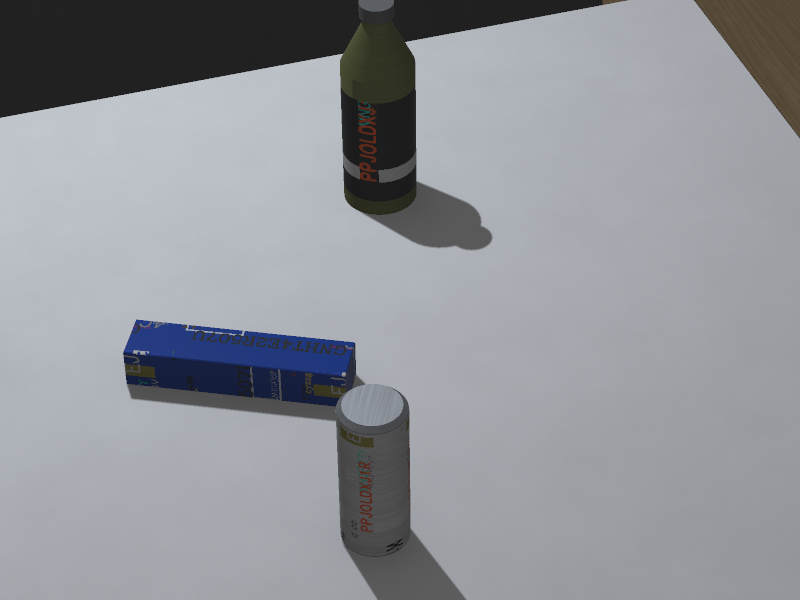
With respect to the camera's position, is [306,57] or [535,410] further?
[306,57]

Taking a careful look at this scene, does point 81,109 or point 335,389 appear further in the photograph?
point 81,109

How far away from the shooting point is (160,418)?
186.6 centimetres

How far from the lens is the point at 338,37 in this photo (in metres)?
2.543

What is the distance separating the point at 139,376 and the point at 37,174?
31.1cm

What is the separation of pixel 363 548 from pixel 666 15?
791 mm

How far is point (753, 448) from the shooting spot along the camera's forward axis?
1.832 m

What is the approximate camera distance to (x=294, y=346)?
1878 millimetres

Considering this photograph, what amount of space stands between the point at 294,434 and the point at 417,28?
83.2cm

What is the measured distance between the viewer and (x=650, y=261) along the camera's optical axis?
2.011 m

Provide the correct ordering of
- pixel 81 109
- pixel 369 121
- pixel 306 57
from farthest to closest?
pixel 306 57, pixel 81 109, pixel 369 121

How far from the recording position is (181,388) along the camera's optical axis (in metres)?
1.890

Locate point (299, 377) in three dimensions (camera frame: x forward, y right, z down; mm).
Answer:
(1860, -80, 62)

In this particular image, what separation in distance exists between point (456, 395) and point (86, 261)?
1.191 feet

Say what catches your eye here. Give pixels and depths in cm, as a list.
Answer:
- can (373, 469): 168.3 cm
- bottle (378, 114): 199.6 cm

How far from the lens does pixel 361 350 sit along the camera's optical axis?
1.927 metres

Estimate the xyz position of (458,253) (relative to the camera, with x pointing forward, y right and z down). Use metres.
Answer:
(2.023, 0.051, -0.040)

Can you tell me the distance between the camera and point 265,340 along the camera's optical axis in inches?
74.17
